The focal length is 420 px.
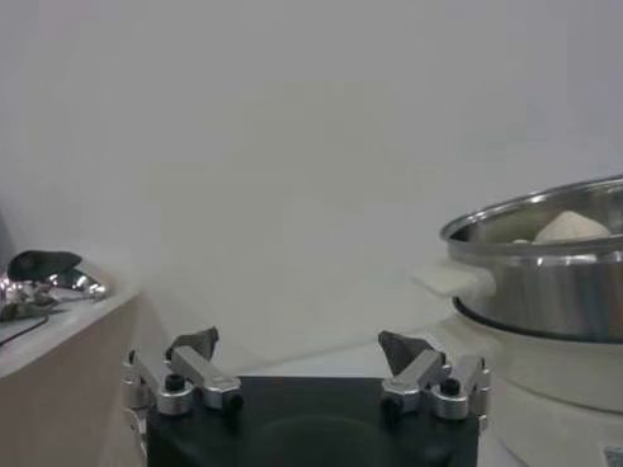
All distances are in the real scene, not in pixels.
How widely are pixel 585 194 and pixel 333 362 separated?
44.1cm

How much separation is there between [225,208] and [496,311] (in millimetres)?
503

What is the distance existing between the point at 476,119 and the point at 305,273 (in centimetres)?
38.9

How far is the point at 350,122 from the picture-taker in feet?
2.350

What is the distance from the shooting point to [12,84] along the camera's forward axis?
0.711 meters

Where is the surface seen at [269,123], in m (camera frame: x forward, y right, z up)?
(0.717, -0.073, 0.189)

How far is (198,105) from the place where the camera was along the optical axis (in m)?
0.715

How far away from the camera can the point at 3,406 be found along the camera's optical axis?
2.580ft

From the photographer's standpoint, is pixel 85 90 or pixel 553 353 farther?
pixel 85 90

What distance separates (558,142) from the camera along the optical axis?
71.6cm

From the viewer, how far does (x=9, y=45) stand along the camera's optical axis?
70.4cm

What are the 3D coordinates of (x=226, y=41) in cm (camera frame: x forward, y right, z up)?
(70.3, -14.6, 32.8)

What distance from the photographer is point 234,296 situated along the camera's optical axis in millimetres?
753

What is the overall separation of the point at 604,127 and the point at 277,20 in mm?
569

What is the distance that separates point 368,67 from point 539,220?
37.6 centimetres

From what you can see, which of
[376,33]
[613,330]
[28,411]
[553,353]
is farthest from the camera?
[28,411]

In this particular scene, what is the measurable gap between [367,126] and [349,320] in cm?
34.1

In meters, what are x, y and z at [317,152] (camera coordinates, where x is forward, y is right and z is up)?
(0.722, 0.010, 0.138)

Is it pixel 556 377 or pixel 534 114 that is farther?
pixel 534 114

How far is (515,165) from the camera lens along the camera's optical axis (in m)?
0.721

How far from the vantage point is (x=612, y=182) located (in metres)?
0.485

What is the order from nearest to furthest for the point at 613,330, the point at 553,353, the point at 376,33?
1. the point at 613,330
2. the point at 553,353
3. the point at 376,33

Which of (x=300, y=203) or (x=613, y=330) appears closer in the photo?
(x=613, y=330)
